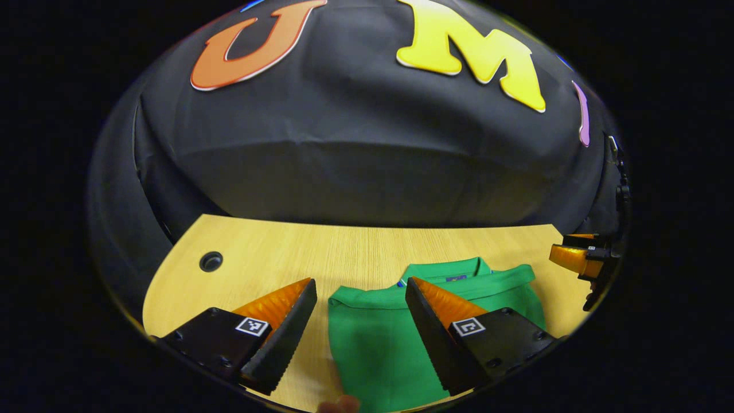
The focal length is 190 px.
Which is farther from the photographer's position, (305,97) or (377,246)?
(377,246)

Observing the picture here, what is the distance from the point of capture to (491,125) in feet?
0.76

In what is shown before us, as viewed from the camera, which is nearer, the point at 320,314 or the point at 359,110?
the point at 320,314

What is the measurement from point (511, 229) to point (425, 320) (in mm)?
442

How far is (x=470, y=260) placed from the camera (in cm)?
27.6

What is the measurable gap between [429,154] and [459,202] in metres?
0.14

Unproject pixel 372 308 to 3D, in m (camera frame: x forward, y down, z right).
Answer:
(0.208, 0.146, 0.009)

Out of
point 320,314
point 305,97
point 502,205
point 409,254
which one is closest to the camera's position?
point 320,314

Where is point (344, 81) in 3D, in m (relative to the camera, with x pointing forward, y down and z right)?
(0.205, -0.215, -0.031)

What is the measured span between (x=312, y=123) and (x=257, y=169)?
0.14 m

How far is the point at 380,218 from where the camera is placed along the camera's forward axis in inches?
14.09

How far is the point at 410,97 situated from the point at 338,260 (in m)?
0.31

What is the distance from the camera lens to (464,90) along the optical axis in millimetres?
203

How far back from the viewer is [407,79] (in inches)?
7.96

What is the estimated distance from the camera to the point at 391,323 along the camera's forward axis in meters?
0.19

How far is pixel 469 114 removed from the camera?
8.94 inches

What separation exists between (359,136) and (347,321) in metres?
0.29

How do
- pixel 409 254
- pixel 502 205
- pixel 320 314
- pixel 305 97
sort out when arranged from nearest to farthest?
pixel 320 314 < pixel 305 97 < pixel 409 254 < pixel 502 205

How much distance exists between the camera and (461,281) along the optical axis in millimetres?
241

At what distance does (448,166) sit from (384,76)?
20.1 cm

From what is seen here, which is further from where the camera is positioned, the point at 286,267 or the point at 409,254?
the point at 409,254

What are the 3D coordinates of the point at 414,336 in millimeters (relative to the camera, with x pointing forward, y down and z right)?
(169, 176, 61)

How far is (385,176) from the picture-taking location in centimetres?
30.3
